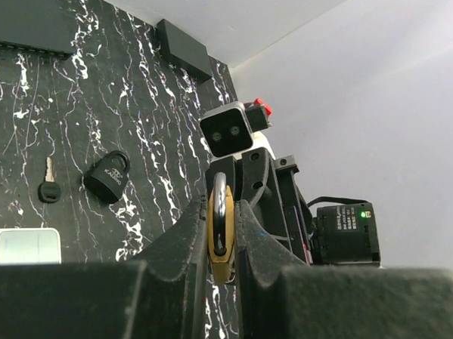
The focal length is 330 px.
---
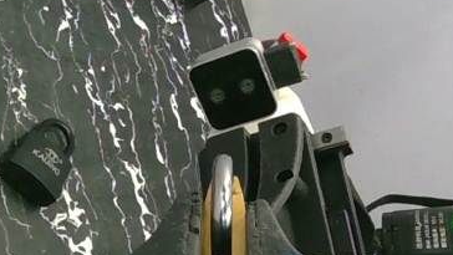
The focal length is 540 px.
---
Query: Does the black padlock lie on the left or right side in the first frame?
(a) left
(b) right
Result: a
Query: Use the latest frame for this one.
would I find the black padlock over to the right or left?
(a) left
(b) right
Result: a
